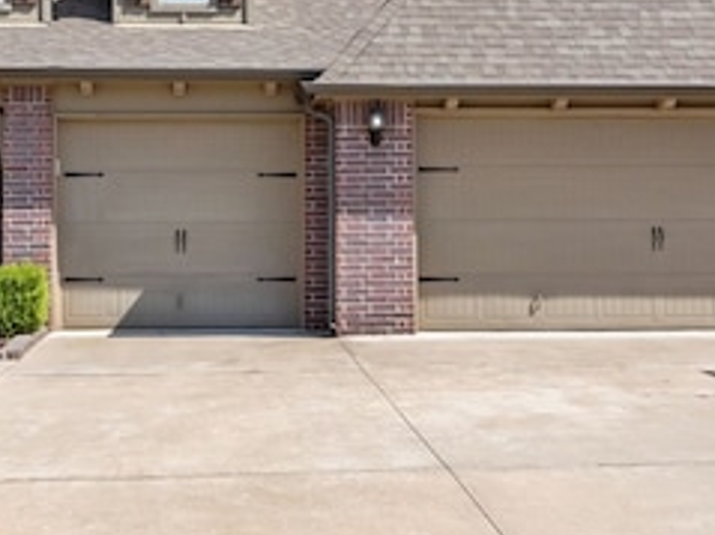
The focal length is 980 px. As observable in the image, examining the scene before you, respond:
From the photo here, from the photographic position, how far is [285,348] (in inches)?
417

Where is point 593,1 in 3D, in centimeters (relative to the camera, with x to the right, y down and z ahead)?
(297, -339, 1253)

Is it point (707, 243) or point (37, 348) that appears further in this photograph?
point (707, 243)

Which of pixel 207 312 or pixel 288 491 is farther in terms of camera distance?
pixel 207 312

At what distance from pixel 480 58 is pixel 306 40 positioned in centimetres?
233

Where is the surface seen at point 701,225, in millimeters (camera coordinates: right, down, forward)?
(4165, -529, 12258)

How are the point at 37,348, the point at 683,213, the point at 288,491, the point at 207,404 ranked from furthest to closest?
the point at 683,213 → the point at 37,348 → the point at 207,404 → the point at 288,491

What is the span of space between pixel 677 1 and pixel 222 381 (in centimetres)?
803

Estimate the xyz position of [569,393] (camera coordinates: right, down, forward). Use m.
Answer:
(1.68, 0.99, 7.99)

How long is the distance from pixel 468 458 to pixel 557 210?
268 inches

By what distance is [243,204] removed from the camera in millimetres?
12366

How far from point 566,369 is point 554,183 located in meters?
3.54

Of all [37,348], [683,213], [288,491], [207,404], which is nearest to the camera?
[288,491]

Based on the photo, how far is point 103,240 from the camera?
478 inches

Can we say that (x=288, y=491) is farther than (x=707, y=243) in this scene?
No

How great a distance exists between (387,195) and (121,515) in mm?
7390

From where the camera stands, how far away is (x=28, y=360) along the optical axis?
9.56 m

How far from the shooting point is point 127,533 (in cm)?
441

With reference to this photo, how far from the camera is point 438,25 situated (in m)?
12.0

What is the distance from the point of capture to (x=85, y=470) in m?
5.48

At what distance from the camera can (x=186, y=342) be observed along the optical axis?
11024 millimetres

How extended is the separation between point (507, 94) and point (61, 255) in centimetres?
580

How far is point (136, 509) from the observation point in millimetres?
4769
